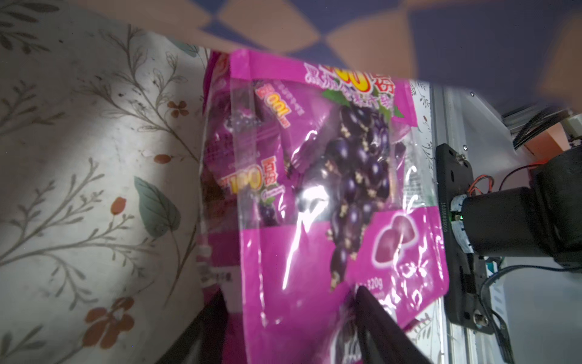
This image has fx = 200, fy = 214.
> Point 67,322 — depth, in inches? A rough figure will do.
3
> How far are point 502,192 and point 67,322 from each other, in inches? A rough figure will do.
13
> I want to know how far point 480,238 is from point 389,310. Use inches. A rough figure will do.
8
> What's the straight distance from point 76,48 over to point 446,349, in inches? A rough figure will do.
14
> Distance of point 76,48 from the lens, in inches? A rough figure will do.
4
